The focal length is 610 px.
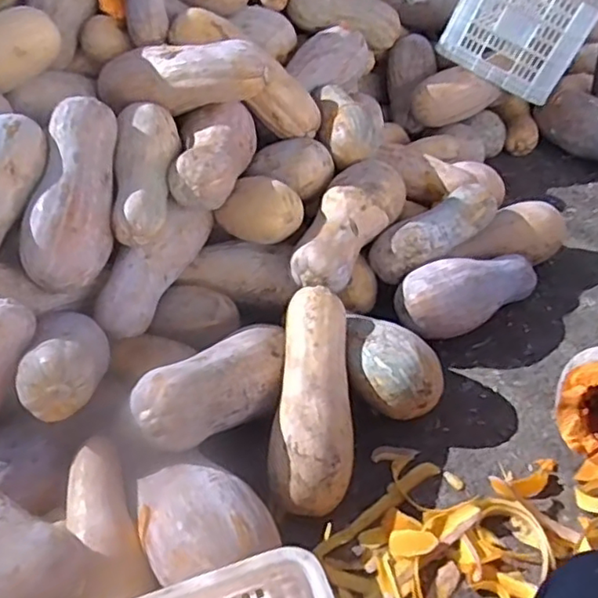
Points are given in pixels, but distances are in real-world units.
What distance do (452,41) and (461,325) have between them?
951mm

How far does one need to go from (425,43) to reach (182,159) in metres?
1.04

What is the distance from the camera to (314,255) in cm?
124.1

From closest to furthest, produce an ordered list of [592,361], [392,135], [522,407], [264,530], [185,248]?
[264,530]
[592,361]
[522,407]
[185,248]
[392,135]

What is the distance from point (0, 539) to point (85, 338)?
38.3 centimetres

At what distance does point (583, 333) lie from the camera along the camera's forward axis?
1354 millimetres

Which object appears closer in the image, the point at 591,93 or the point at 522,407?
the point at 522,407

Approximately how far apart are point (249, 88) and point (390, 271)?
502mm

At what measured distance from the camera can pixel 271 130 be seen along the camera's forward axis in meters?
1.52

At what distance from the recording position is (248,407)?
3.581 ft

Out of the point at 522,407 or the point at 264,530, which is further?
the point at 522,407

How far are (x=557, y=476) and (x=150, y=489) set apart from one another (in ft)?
2.29

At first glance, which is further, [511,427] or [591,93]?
[591,93]

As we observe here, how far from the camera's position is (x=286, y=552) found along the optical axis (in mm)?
699

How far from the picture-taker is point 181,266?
1.33 meters

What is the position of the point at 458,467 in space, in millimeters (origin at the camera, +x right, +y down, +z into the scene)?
(291, 306, 1116)

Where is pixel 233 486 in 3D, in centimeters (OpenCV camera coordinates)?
(-10.0, 28.3, 92.8)

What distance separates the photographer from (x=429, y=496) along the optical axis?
42.28 inches

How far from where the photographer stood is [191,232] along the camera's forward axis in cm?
134.9

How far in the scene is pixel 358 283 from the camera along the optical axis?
1346mm

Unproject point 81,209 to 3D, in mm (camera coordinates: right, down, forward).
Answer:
(-407, -167, 1136)

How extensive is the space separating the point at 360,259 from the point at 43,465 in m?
0.76

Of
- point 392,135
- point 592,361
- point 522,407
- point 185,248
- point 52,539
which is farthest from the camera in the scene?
point 392,135
